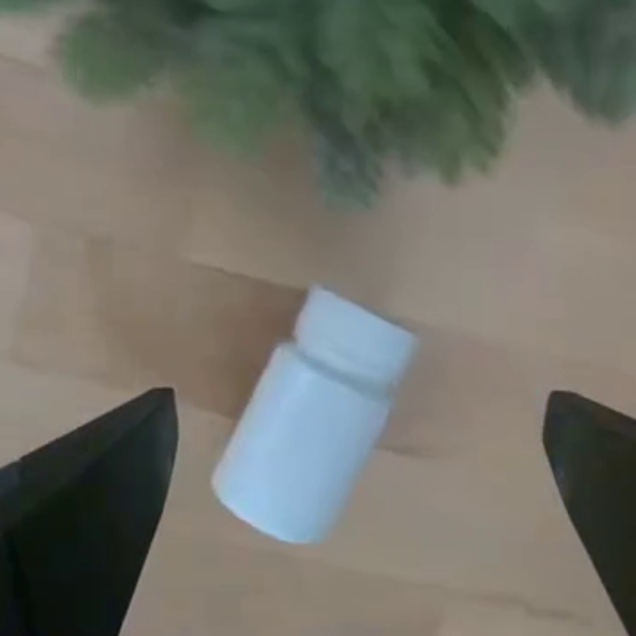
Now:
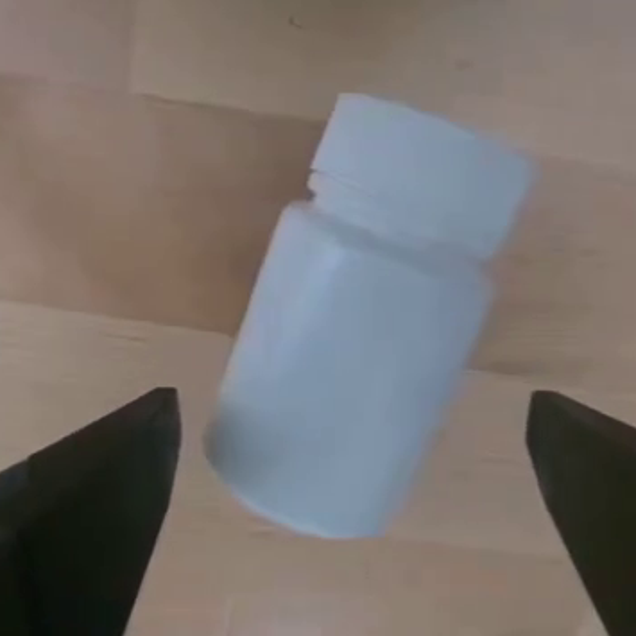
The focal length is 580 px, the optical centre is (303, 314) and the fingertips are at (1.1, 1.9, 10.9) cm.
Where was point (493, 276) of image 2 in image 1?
[392, 395]
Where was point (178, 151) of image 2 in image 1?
[209, 297]
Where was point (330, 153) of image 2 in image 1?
[308, 321]
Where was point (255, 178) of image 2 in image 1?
[254, 317]
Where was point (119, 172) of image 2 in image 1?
[169, 306]
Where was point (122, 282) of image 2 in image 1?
[162, 375]
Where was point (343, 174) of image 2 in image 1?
[315, 333]
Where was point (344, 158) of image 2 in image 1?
[317, 325]
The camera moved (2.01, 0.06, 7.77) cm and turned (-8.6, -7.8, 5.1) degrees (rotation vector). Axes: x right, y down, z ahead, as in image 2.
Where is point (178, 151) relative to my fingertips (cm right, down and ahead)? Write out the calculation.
In image 1: (209, 297)
Lens distortion: small
Without the rotation = (209, 297) rotated by (8.6, 7.8, -5.1) degrees = (283, 215)
Parallax in x = 283 - 178 = 105 px
Pixels from centre = 283 - 303 = -20 px
Depth = (focal length * move right - pixels from centre * move ahead) / parallax = (580 * 2.01 - (-20) * 7.77) / 105 = (1165.8 - (-155.4)) / 105 = 1321.2 / 105 = 12.6 cm
Right of the camera = (x - centre x) * depth / focal length = (178 - 303) * 12.6 / 580 = -2.7 cm
Down from the camera = (y - centre y) * depth / focal length = (151 - 314) * 12.6 / 580 = -3.5 cm
From the fingertips = (right, down, depth) - fingertips = (-2.7, -3.5, 12.6) - (1.1, 1.9, 10.9) = (-3.8, -5.4, 1.7) cm
Between the fingers? no
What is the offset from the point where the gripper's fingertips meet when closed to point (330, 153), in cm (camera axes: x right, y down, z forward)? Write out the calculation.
In image 1: (308, 321)
Lens distortion: small
Without the rotation = (308, 321) rotated by (8.6, 7.8, -5.1) degrees = (385, 229)
Parallax in y = 229 - 153 = 76 px
Pixels from centre = 229 - 314 = -85 px
Depth = (focal length * move down - pixels from centre * move ahead) / parallax = (580 * 0.06 - (-85) * 7.77) / 76 = (34.8 - (-660.45)) / 76 = 695.25 / 76 = 9.1 cm
Right of the camera = (x - centre x) * depth / focal length = (330 - 303) * 9.1 / 580 = 0.4 cm
Down from the camera = (y - centre y) * depth / focal length = (153 - 314) * 9.1 / 580 = -2.5 cm
From the fingertips = (right, down, depth) - fingertips = (0.4, -2.5, 9.1) - (1.1, 1.9, 10.9) = (-0.7, -4.4, -1.8) cm
Between the fingers? no
